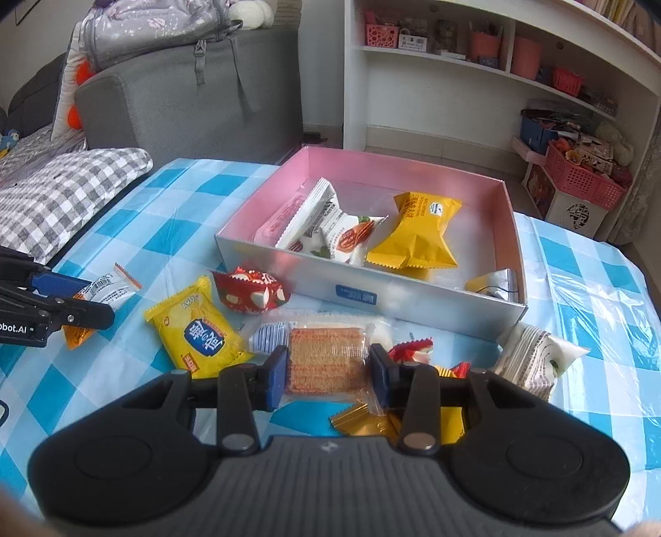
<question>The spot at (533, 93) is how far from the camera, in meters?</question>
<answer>Approximately 0.820 meters</answer>
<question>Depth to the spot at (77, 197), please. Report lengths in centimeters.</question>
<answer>Approximately 31.2 centimeters</answer>
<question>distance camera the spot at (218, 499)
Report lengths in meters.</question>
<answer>Approximately 0.039 meters</answer>
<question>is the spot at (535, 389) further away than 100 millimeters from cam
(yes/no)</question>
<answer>Yes</answer>
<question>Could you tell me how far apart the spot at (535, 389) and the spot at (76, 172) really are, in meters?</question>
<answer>Approximately 0.587 meters</answer>
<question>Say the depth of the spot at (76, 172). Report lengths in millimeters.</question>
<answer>Approximately 326 millimeters</answer>
